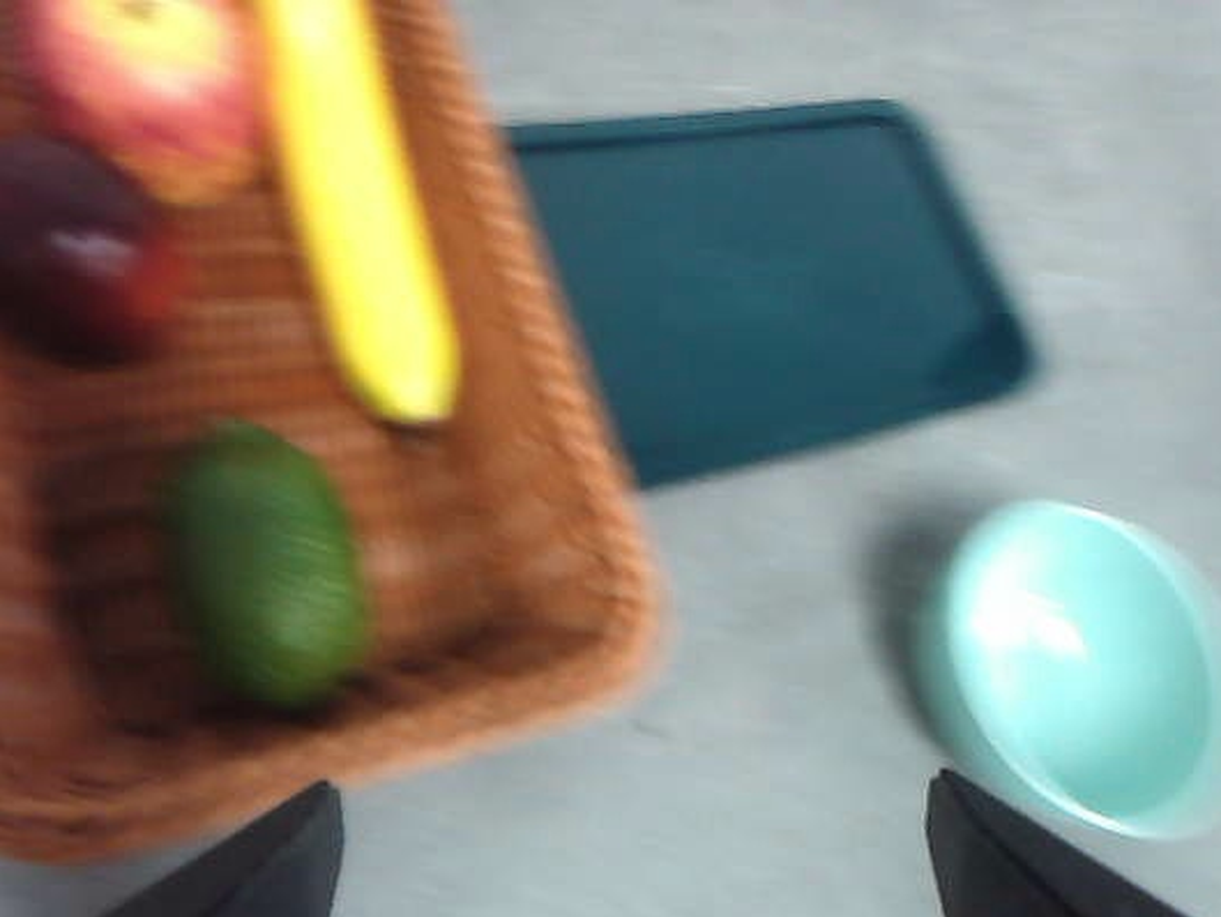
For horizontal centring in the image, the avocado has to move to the right.
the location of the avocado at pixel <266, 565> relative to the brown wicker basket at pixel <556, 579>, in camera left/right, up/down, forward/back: 7.5 cm to the left, 0.5 cm up and 5.7 cm back
